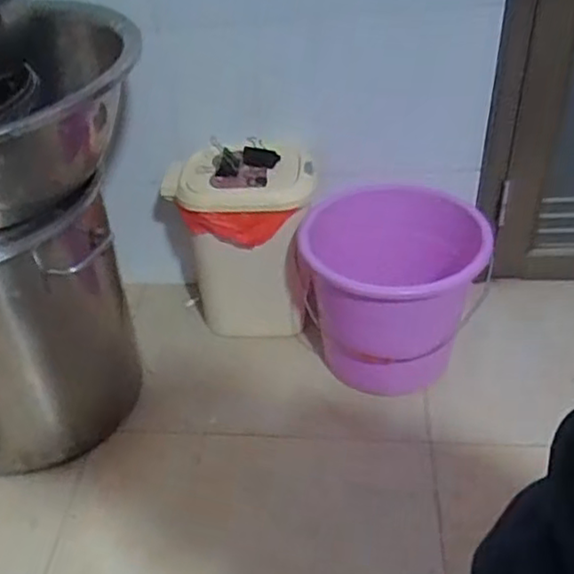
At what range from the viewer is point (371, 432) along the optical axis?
1260 millimetres

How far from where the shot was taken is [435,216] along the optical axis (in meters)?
1.278

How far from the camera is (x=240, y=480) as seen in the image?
1.132 meters

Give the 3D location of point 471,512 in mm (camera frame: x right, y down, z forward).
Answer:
(291, 358, 1099)

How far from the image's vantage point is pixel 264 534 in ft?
3.472

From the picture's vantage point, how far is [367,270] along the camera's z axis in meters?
1.344

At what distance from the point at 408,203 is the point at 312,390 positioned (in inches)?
15.73

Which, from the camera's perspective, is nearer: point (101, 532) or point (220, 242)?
point (101, 532)

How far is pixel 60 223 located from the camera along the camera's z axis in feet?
3.374

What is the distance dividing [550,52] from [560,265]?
49.9 cm

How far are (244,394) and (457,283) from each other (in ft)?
1.548

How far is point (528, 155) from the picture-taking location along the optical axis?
128.5cm

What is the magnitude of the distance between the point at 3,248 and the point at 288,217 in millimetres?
499

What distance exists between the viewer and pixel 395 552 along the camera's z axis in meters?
1.054

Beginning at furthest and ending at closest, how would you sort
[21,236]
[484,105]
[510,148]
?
[484,105] > [510,148] > [21,236]

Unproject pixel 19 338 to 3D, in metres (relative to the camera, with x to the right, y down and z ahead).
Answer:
(-0.438, 0.085, 1.090)

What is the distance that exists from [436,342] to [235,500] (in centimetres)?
43.3

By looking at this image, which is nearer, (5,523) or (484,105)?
(5,523)

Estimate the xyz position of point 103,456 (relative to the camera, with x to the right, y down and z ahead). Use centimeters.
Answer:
(-33.4, 30.8, 121.1)

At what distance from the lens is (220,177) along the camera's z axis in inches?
50.45

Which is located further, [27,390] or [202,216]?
[202,216]

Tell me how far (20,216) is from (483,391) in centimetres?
88.4

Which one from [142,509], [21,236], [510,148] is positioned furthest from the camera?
[510,148]
